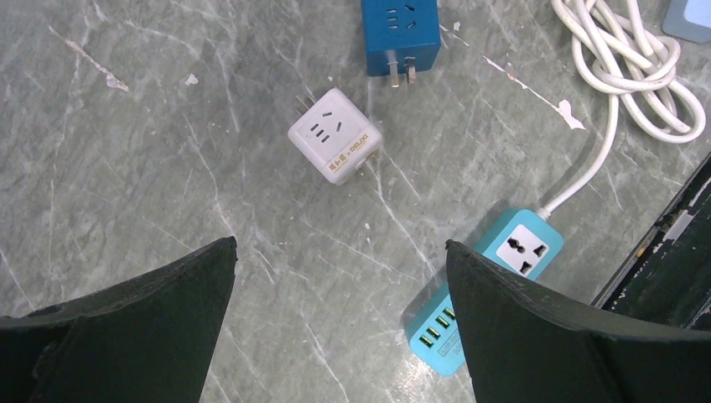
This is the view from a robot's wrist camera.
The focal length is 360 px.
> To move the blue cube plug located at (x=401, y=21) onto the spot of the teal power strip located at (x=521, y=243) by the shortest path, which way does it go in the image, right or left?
right
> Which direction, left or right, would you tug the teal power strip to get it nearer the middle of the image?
left
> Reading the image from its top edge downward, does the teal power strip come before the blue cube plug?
no
